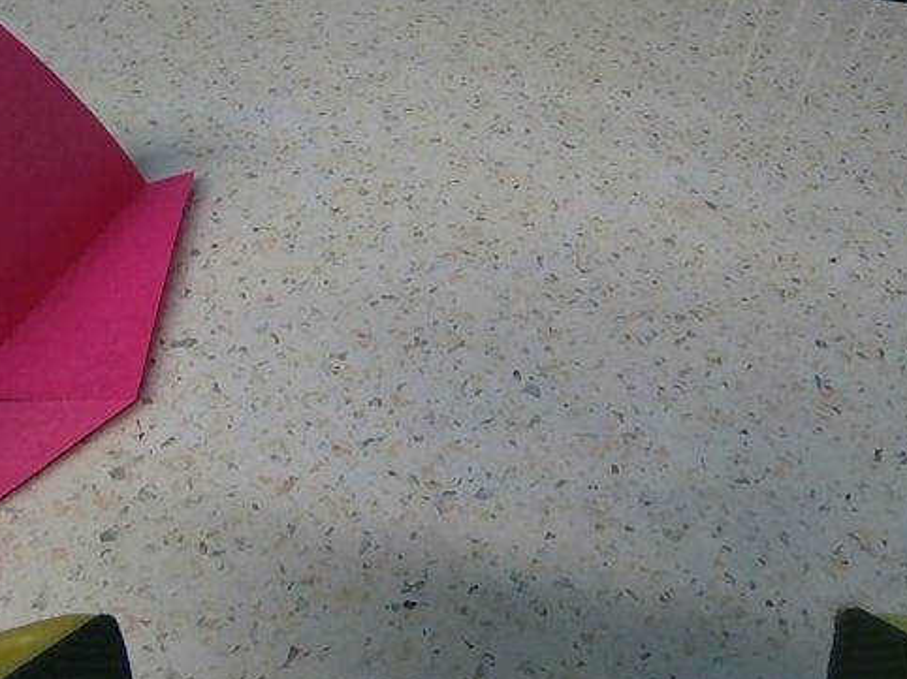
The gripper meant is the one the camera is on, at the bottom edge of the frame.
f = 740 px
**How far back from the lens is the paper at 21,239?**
213mm

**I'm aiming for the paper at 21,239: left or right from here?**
left

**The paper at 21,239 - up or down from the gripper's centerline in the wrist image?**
up

